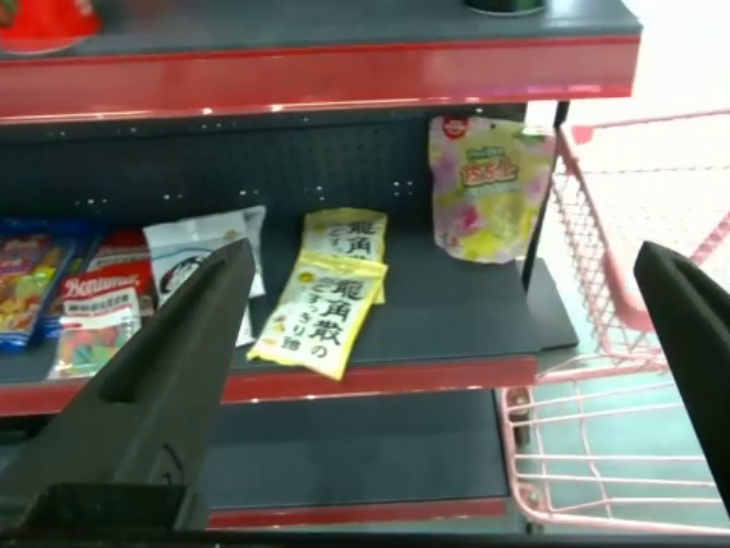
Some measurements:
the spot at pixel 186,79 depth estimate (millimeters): 346
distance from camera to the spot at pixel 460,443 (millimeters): 964
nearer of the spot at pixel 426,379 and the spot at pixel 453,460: spot at pixel 426,379
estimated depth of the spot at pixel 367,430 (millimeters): 1002
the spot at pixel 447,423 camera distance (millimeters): 990
